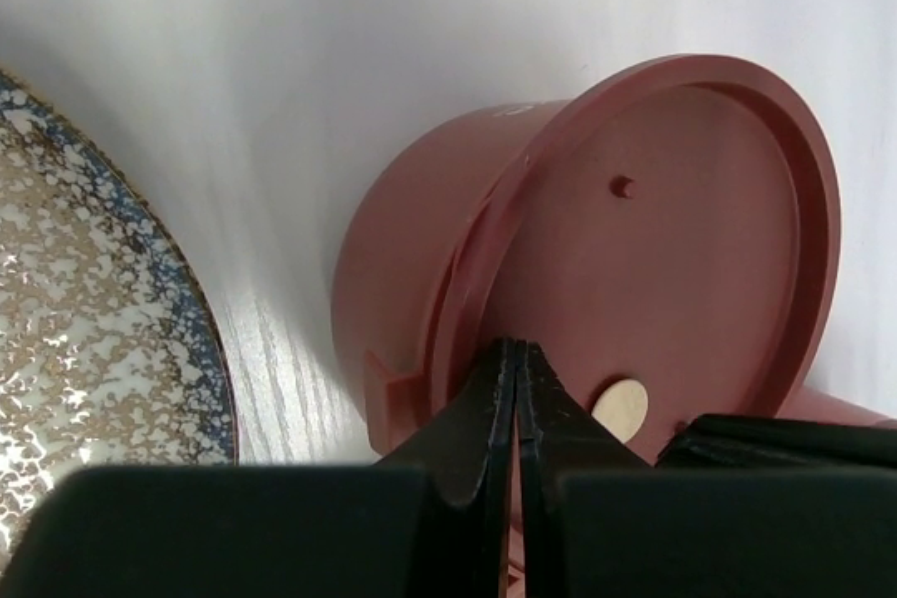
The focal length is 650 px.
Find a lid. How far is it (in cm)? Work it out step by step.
Location: (655, 241)
Endpoints: (616, 383), (694, 56)
Apparent size = √((694 − 616)² + (383 − 56)²) = 336 px
Physical size ≈ 8.6 cm
Depth = focal length × physical size ÷ apparent size = 650 × 8.6 ÷ 336 = 16.6 cm
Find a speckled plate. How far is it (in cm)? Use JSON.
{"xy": [110, 364], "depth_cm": 18.4}
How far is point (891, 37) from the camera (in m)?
0.39
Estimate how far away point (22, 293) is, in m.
0.17
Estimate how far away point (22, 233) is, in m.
0.17
